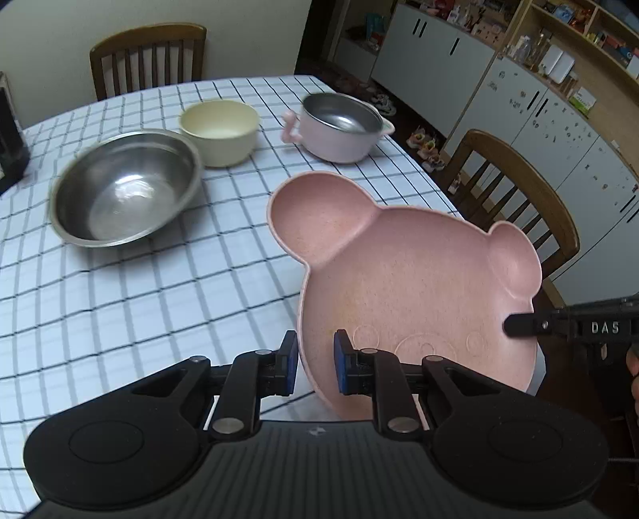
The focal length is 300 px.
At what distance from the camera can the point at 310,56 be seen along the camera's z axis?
2.66 metres

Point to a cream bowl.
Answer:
[219,131]

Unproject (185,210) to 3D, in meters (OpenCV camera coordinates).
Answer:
(-0.156, -0.066, 0.327)

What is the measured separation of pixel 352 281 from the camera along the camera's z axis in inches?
7.10

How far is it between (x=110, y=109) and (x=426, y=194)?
23.75 inches

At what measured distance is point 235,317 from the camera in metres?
0.27

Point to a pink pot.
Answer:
(340, 127)

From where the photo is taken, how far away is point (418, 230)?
0.648 feet

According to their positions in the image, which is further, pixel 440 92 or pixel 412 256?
pixel 440 92

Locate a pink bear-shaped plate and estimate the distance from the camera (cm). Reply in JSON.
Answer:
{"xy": [415, 288], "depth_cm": 19.2}

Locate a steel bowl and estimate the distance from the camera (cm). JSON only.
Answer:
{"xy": [123, 191], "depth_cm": 31.9}

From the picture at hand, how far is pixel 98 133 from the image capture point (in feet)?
1.21

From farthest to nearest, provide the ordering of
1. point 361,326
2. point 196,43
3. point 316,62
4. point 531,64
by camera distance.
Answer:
point 316,62
point 531,64
point 196,43
point 361,326

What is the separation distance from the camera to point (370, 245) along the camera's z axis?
190 mm

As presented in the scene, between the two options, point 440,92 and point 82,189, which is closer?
point 82,189

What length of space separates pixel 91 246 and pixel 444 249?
0.30m

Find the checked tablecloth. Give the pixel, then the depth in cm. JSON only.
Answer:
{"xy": [139, 288], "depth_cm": 26.2}

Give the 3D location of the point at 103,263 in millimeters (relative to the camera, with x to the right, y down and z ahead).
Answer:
(-231, -3, 263)

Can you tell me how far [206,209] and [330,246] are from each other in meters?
0.21

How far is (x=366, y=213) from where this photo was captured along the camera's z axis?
0.19 m

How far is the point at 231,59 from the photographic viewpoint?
1022 millimetres
